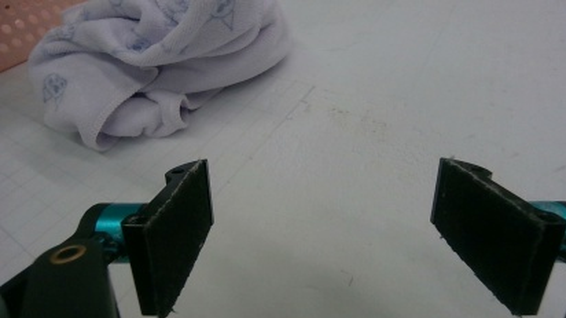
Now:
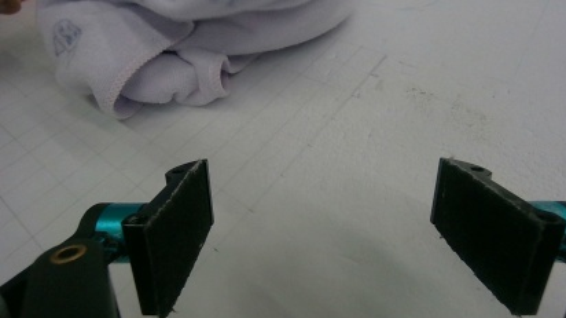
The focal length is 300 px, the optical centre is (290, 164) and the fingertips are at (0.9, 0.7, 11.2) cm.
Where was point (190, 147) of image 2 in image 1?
[157, 169]
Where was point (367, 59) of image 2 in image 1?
[299, 90]
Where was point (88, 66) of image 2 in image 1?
[74, 108]
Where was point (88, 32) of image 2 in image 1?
[74, 82]
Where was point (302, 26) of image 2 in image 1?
[244, 66]
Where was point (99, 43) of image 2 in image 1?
[83, 90]
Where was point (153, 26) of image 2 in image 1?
[126, 74]
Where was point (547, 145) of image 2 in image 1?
[429, 140]
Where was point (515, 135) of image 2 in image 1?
[407, 135]
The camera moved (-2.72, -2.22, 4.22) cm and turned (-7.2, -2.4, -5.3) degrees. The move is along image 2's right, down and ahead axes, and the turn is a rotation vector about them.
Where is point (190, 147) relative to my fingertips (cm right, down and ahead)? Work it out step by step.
In image 1: (157, 169)
Lens distortion: small
With the camera's turn undone = (157, 169) rotated by (7.2, 2.4, 5.3) degrees = (173, 120)
Shift in y = 120 − 147 = -27 px
Pixels from centre = 120 − 164 = -44 px
Depth = (focal length × move down − pixels from centre × move ahead) ÷ shift = (300 × (-2.22) − (-44) × 4.22) ÷ (-27) = (-666 − (-185.68)) ÷ (-27) = -480.32 ÷ (-27) = 17.8 cm
Right of the camera = (x − centre x) × depth ÷ focal length = (190 − 290) × 17.8 ÷ 300 = -5.9 cm
Down from the camera = (y − centre y) × depth ÷ focal length = (147 − 164) × 17.8 ÷ 300 = -1.0 cm
From the fingertips = (right, down, depth) − fingertips = (-5.9, -1.0, 17.8) − (0.9, 0.7, 11.2) = (-6.8, -1.7, 6.6) cm
If I closed now, would that point be between the fingertips? no
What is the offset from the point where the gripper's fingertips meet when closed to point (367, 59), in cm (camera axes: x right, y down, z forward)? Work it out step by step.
In image 1: (299, 90)
Lens distortion: small
With the camera's turn undone = (299, 90) rotated by (7.2, 2.4, 5.3) degrees = (321, 50)
Shift in x = 321 − 367 = -46 px
Pixels from centre = 321 − 290 = 31 px
Depth = (focal length × move right − pixels from centre × move ahead) ÷ shift = (300 × (-2.72) − 31 × 4.22) ÷ (-46) = (-816 − 130.82) ÷ (-46) = -946.82 ÷ (-46) = 20.6 cm
Right of the camera = (x − centre x) × depth ÷ focal length = (367 − 290) × 20.6 ÷ 300 = 5.3 cm
Down from the camera = (y − centre y) × depth ÷ focal length = (59 − 164) × 20.6 ÷ 300 = -7.2 cm
From the fingertips = (right, down, depth) − fingertips = (5.3, -7.2, 20.6) − (0.9, 0.7, 11.2) = (4.4, -7.9, 9.4) cm
If I closed now, would that point be between the fingertips? no
